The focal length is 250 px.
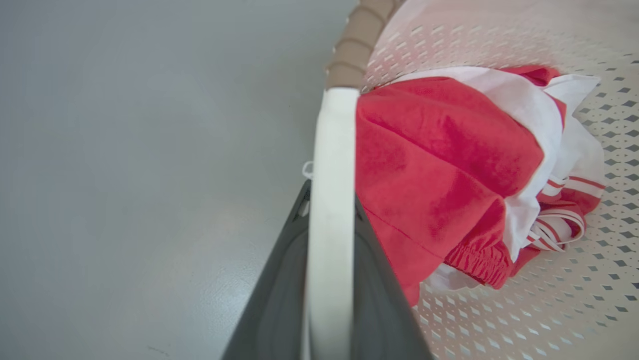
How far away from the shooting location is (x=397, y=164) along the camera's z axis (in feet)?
0.409

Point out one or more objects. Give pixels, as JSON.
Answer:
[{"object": "handle", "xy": [332, 150]}]

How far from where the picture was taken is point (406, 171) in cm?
12.5

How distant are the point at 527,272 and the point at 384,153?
0.207m

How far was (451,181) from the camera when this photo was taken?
13.2 cm

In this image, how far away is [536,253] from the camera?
0.219 meters

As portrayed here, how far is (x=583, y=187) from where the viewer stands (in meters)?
0.205

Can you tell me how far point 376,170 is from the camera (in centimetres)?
12.5

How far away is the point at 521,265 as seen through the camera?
215 mm

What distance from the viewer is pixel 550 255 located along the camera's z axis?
21.4 cm

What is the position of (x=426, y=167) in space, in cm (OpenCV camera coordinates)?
(5.8, -0.2, 12.9)

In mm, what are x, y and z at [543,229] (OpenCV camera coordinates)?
(201, 52, 207)
